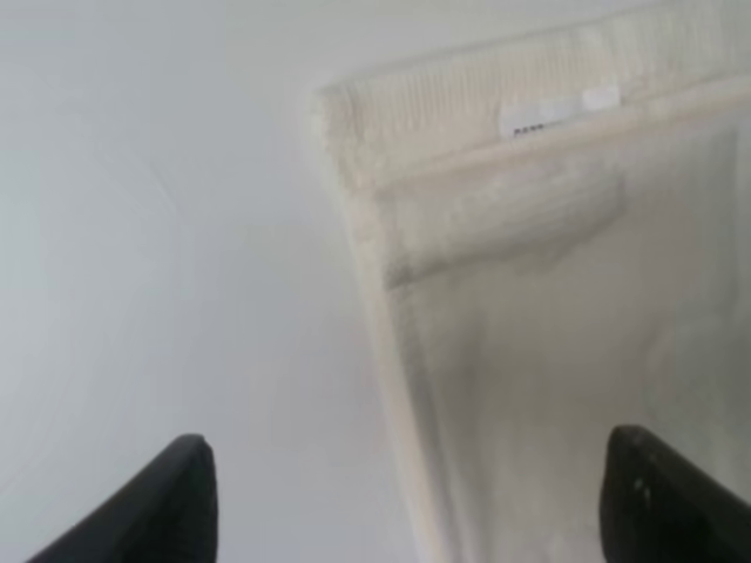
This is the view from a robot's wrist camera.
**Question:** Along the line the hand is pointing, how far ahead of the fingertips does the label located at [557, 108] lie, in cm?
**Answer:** ~6.9 cm

